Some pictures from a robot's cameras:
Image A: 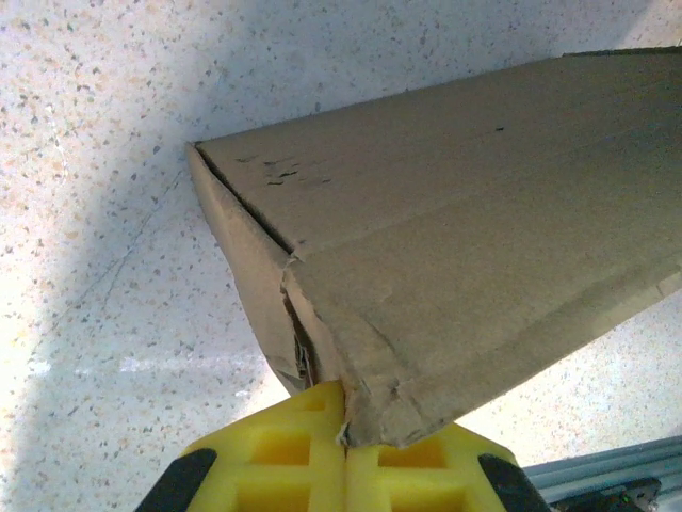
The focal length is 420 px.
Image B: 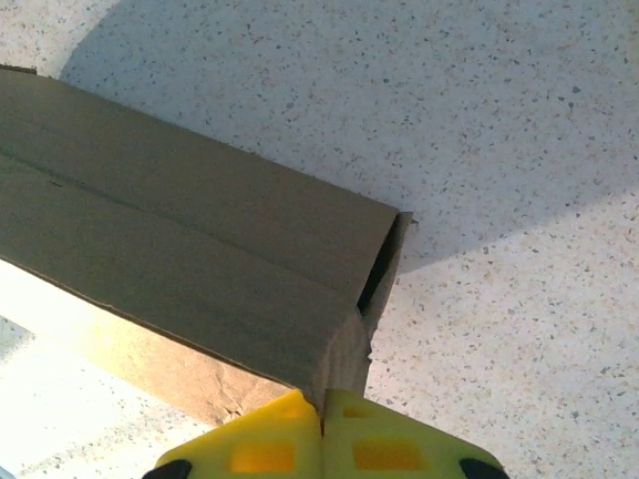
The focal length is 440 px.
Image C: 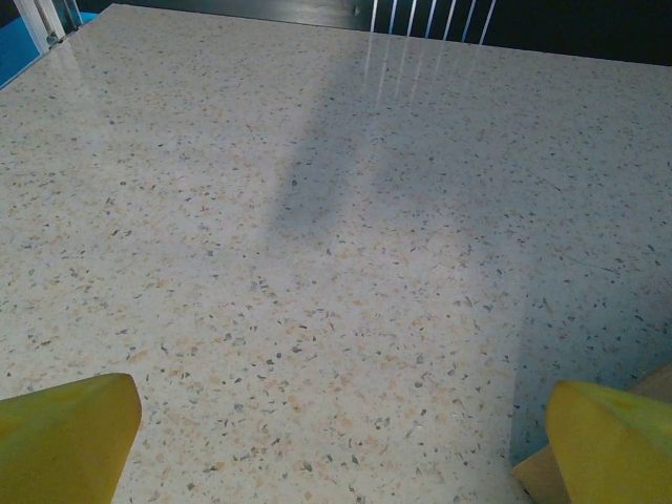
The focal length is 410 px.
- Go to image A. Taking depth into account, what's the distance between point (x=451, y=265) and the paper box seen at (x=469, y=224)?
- About 1.9 cm
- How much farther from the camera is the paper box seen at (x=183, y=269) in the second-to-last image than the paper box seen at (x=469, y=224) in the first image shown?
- 3.1 cm
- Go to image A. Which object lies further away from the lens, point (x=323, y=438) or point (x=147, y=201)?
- Point (x=147, y=201)
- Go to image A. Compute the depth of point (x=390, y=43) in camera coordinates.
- About 25.9 cm
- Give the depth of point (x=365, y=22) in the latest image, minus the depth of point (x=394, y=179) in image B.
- 13.1 cm
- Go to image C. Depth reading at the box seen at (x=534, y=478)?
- About 13.9 cm
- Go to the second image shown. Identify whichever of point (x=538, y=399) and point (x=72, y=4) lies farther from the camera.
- Point (x=72, y=4)
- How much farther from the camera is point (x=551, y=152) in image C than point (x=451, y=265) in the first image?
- 19.9 cm
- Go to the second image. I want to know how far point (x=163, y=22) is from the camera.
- About 30.1 cm
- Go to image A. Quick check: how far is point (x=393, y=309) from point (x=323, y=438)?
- About 2.8 cm
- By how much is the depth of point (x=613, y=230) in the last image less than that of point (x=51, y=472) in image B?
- 8.3 cm
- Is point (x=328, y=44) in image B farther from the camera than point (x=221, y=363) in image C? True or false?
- True
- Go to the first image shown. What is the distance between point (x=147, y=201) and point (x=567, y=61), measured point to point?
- About 28.8 cm
